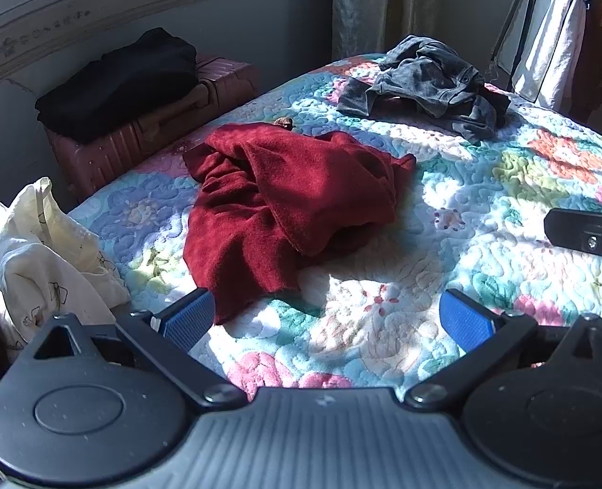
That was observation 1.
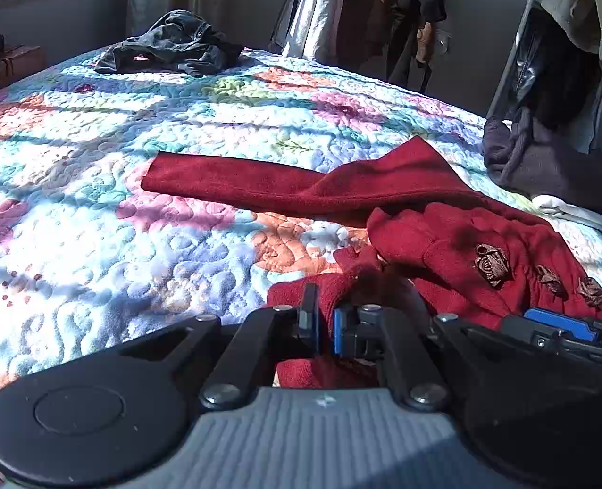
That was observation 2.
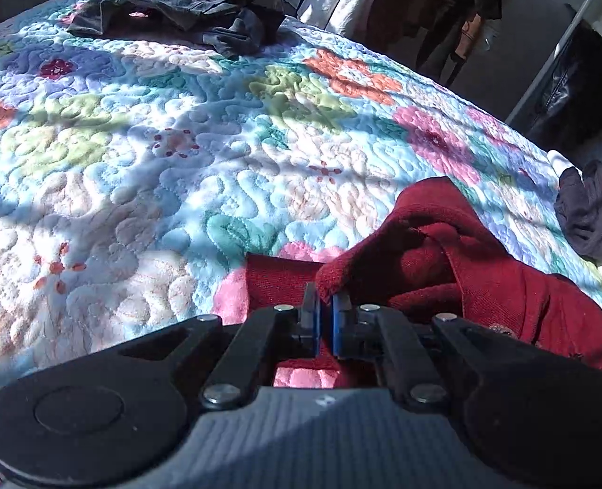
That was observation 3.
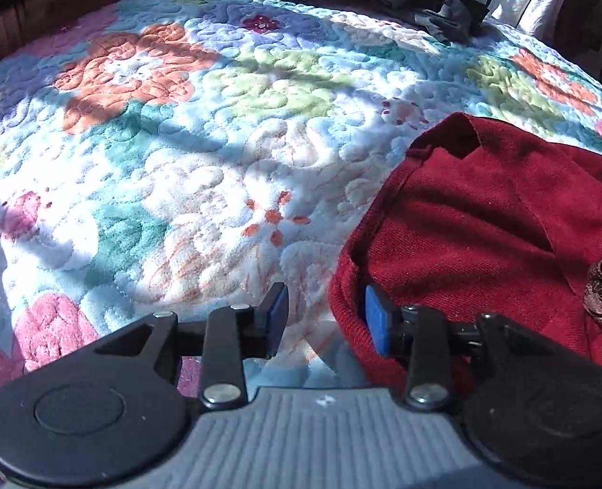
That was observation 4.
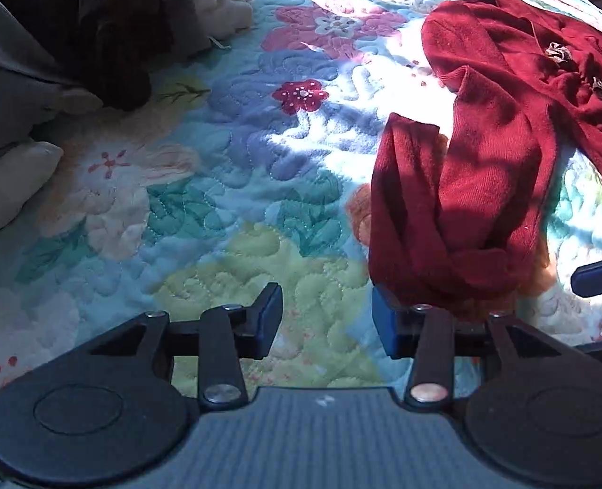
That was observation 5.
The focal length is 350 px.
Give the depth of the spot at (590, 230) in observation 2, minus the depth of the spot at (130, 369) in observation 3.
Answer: 412 millimeters
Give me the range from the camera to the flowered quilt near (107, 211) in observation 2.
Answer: 340 millimeters
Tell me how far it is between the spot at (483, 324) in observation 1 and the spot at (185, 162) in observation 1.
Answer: 489 millimeters
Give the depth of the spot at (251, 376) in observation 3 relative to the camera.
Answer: 69 millimeters
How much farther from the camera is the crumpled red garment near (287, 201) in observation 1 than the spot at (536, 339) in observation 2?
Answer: 203 millimeters
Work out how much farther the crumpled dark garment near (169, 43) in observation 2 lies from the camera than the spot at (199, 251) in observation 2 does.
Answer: 354 millimeters
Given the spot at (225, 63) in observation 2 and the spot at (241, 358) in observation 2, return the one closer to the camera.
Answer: The spot at (241, 358) in observation 2
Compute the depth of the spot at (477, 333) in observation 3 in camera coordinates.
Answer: 82 millimeters
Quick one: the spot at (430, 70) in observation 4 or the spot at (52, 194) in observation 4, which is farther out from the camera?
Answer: The spot at (430, 70) in observation 4
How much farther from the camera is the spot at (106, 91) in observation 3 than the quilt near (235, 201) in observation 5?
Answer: 58 millimeters
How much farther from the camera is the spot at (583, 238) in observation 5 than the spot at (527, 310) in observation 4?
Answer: 66 millimeters
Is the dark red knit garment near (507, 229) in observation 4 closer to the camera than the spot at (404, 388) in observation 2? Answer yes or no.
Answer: No
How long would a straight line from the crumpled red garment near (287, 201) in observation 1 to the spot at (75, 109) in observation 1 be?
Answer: 396 millimeters
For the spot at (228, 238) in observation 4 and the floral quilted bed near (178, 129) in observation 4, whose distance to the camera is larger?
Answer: The floral quilted bed near (178, 129) in observation 4
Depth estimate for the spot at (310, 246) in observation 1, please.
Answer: 373 millimeters
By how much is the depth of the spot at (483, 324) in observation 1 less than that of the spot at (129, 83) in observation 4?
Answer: 163 millimeters
